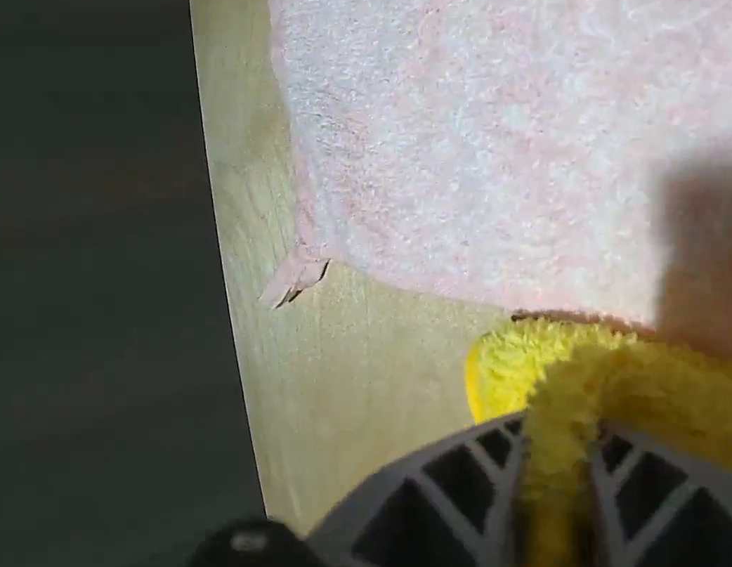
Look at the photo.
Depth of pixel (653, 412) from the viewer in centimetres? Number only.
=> 13.0
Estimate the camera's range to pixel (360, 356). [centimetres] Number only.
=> 26.7
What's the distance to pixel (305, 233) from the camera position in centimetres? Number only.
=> 26.8
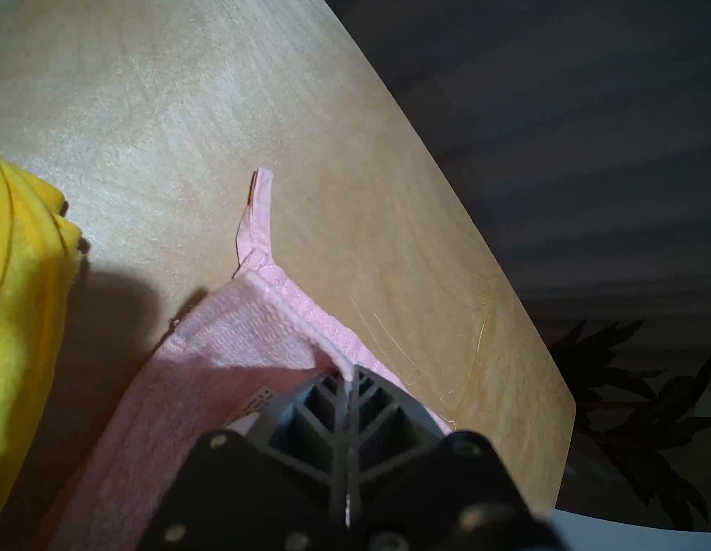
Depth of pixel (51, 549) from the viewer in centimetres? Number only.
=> 10.0
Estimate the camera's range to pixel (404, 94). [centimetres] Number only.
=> 82.4
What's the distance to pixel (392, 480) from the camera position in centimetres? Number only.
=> 7.2
